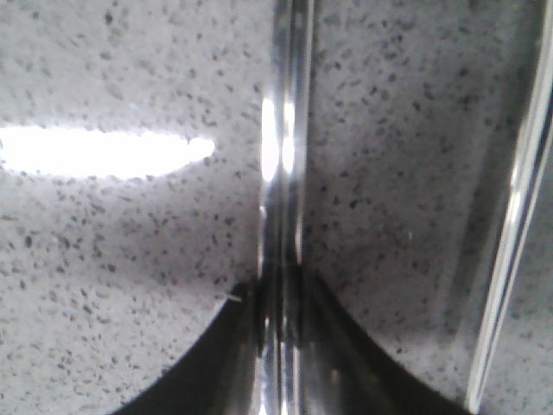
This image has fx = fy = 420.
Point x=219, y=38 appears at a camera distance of 4.0 inches.
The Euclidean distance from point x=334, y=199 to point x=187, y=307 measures 2.1 inches.
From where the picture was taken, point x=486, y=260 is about 4.8 inches away.
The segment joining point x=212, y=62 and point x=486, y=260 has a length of 3.6 inches.
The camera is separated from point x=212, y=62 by 4.0 inches.
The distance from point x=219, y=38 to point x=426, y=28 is 1.9 inches.
